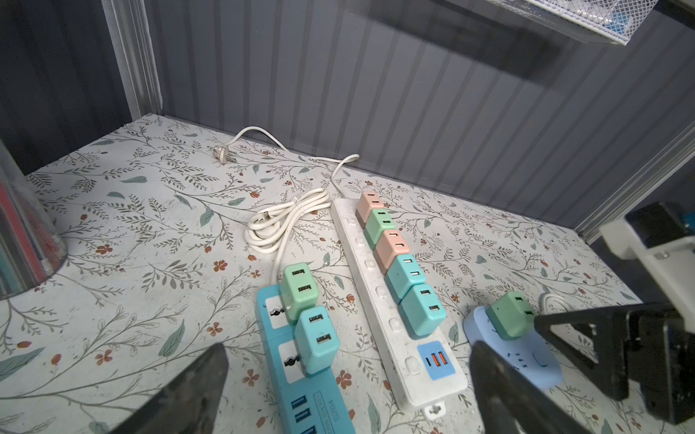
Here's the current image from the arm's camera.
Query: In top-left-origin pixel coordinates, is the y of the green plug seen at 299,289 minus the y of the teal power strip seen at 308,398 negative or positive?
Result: Negative.
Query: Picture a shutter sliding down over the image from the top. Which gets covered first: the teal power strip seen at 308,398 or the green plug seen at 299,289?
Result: The green plug.
